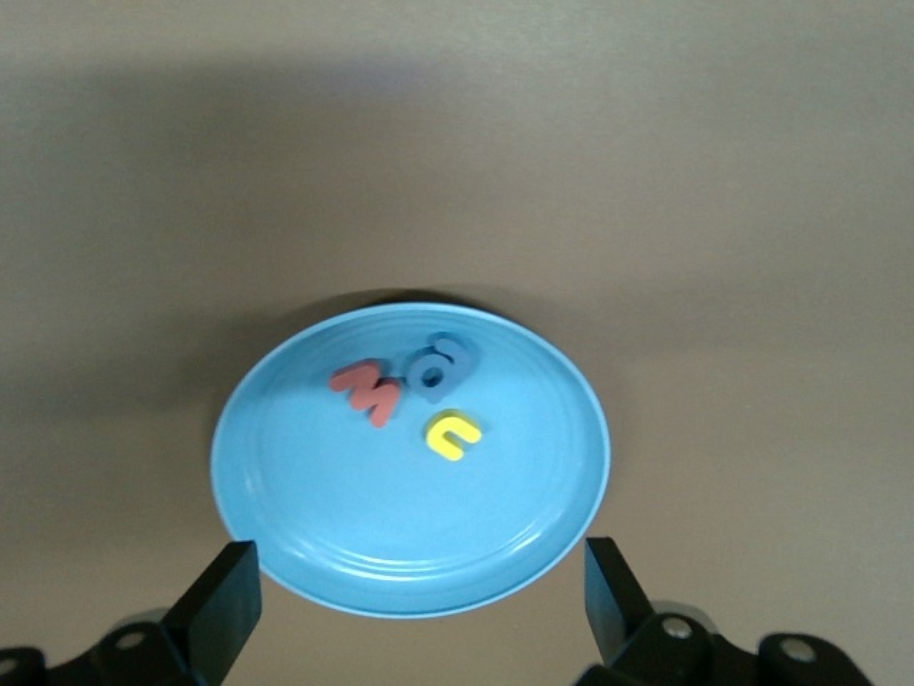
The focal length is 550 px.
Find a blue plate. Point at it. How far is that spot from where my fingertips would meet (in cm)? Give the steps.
Where the fingertips would meet: pixel (424, 546), depth ~ 16.4 cm
Blue plate: pixel (366, 522), depth ~ 31.0 cm
Forward = object depth - fingertip depth = 31.0 - 16.4 = 14.6 cm
Right of the fingertips ~ -4.2 cm
Down from the fingertips ~ 4.0 cm
Straight-line distance = sqrt(forward**2 + right**2 + down**2) = sqrt(14.6**2 + (-4.2)**2 + 4.0**2) = 15.7 cm
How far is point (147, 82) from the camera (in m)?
0.211
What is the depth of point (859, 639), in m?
0.407
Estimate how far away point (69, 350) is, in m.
0.255
